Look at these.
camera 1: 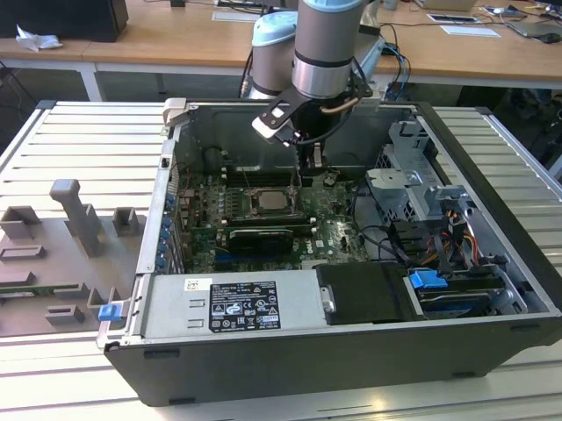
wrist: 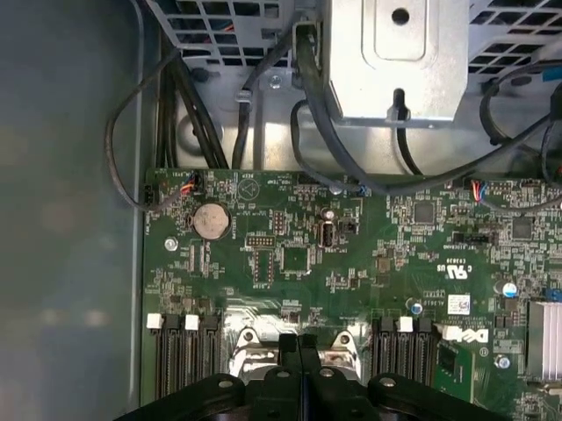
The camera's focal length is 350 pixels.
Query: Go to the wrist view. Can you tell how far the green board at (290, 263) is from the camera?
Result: Roughly 0.202 m
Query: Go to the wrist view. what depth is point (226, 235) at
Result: Roughly 0.202 m
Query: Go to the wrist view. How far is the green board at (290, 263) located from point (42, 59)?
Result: Roughly 0.146 m
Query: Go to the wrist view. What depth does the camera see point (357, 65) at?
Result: Roughly 0.120 m
